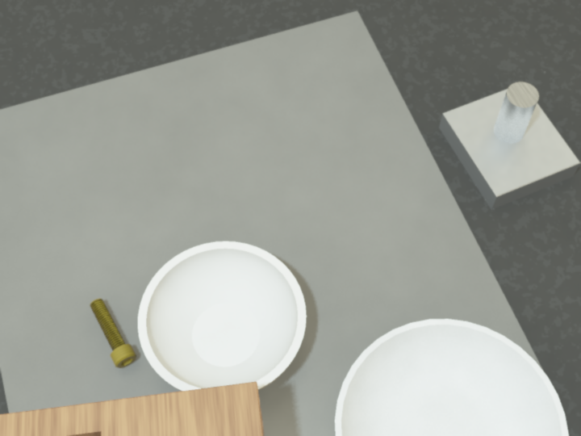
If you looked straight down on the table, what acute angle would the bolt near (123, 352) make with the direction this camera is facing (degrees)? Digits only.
29

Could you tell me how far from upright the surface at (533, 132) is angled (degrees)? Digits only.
90

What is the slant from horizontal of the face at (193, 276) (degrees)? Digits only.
51

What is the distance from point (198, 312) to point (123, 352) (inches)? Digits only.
1.8

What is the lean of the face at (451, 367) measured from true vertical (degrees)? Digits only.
57

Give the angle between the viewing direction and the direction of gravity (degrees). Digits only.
29

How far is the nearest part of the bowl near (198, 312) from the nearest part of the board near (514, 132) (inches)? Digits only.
5.2

